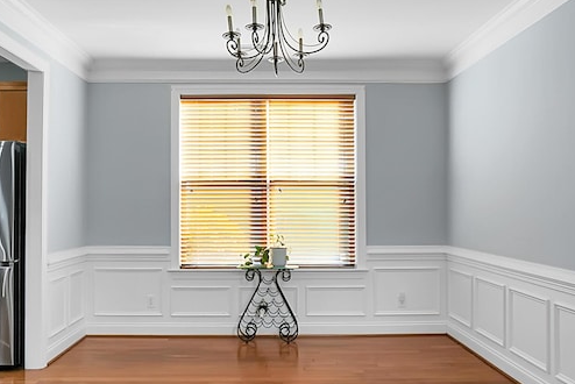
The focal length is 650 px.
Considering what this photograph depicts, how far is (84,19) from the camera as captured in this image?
484 cm

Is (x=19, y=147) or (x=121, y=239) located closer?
(x=19, y=147)

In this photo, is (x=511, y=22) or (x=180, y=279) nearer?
(x=511, y=22)

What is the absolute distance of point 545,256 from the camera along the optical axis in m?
4.21

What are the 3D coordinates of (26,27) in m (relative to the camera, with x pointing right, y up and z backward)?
(-1.89, 1.19, -4.64)

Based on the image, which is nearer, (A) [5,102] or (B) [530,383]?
(B) [530,383]

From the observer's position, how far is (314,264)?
6.38 meters

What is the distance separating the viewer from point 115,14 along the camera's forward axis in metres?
4.72

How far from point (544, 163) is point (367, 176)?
2315mm

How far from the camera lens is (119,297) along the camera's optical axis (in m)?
6.28

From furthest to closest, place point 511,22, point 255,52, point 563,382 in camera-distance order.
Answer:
point 255,52 > point 511,22 > point 563,382

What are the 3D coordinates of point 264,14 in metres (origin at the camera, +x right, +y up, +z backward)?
(-0.17, 1.31, -4.76)

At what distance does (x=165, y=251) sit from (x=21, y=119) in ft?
6.04

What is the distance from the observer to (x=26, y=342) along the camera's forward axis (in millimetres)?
4978

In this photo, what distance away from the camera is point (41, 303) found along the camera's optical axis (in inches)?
196

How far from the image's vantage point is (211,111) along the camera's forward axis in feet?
21.0

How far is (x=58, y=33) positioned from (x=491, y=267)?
12.8 ft

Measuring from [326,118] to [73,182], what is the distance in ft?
8.18

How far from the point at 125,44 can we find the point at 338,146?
2.26m

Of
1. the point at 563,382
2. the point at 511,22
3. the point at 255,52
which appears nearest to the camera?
the point at 563,382

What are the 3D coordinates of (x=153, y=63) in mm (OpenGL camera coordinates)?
(-1300, 1243, -6226)

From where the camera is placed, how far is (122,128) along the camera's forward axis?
6322 millimetres

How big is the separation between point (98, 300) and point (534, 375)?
13.0 ft
